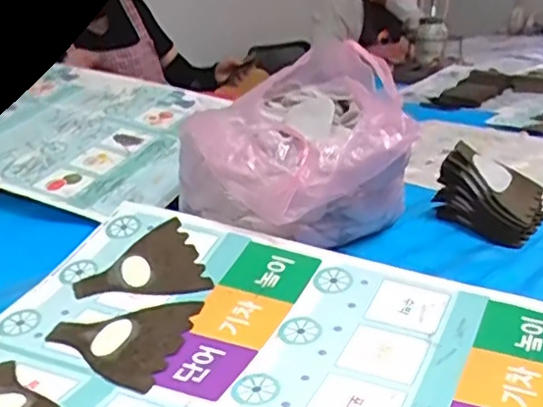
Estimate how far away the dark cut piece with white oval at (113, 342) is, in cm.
55.3
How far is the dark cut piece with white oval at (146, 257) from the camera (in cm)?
63.8
